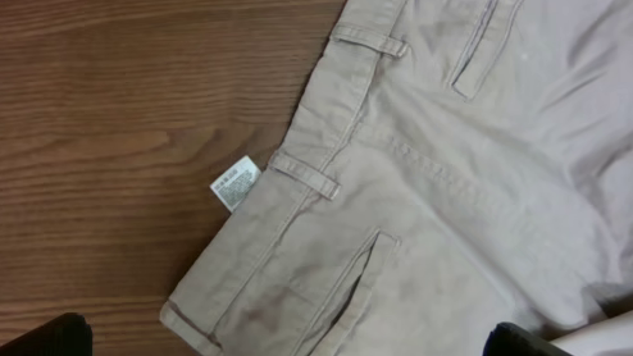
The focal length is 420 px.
Prompt: With 10 cm more along my pointing direction, would I still be short of the small white label?
Options: No | Yes
Response: Yes

Prompt: What's the lateral misalignment of the small white label relative to the jaws?
Options: left 4.5 cm | right 4.5 cm
Response: left 4.5 cm

Prompt: Current distance from fingertips to the grey garment near [473, 197]?
Options: 12.7 cm | 26.0 cm
Response: 26.0 cm

